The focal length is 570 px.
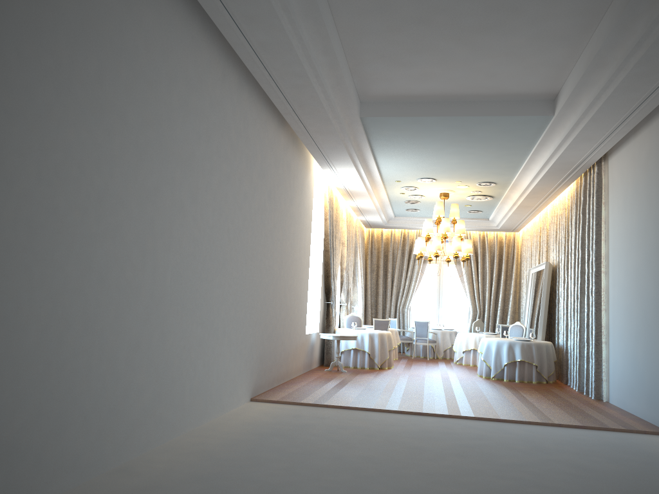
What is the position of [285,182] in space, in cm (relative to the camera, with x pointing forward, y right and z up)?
(943, -73, 107)

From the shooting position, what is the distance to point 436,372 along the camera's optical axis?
502 inches

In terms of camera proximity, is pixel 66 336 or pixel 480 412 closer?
pixel 66 336

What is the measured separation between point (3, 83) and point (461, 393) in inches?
326

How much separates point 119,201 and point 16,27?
148 centimetres

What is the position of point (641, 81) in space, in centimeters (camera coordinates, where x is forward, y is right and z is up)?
(651, 356, 189)

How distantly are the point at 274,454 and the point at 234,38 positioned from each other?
164 inches

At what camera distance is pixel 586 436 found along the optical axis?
672cm

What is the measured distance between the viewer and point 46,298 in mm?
3645

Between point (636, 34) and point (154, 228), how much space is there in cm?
508

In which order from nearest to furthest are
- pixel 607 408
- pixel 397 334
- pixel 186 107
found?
1. pixel 186 107
2. pixel 607 408
3. pixel 397 334

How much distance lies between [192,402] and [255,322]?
2.20m

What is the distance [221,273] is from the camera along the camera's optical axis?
263 inches

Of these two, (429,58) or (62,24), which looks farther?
(429,58)

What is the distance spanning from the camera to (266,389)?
343 inches

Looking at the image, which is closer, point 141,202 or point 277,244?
point 141,202

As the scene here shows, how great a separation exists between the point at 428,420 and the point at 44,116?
18.3 ft

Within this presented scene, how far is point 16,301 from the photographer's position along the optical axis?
3.38 m

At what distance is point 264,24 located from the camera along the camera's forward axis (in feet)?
18.5

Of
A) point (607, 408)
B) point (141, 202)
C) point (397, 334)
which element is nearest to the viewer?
point (141, 202)

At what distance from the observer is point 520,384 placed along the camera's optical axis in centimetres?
1136

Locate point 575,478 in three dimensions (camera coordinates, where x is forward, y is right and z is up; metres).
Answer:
(4.90, 2.12, -1.99)

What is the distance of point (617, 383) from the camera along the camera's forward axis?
9031 millimetres
